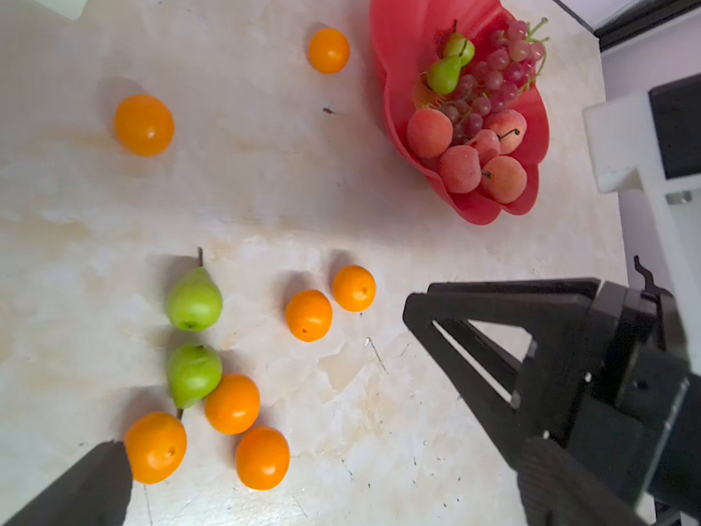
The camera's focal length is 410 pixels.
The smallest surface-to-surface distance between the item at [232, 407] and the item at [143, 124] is 12.8 cm.
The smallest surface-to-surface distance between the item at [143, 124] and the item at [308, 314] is 12.0 cm.
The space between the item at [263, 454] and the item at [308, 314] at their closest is 5.4 cm.
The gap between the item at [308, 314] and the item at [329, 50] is 16.3 cm.
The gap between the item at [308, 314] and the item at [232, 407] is 4.2 cm.
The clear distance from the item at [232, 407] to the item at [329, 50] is 22.0 cm.
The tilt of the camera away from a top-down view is 39°.
